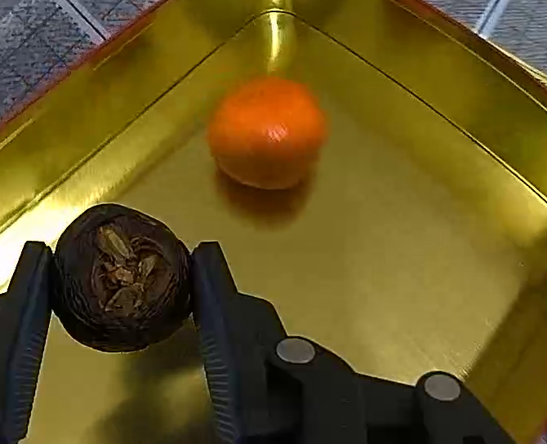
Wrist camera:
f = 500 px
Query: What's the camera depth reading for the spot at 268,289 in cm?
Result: 17.2cm
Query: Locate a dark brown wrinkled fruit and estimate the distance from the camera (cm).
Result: 122,276, 10.4cm
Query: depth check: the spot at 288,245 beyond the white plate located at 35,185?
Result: no white plate in this image
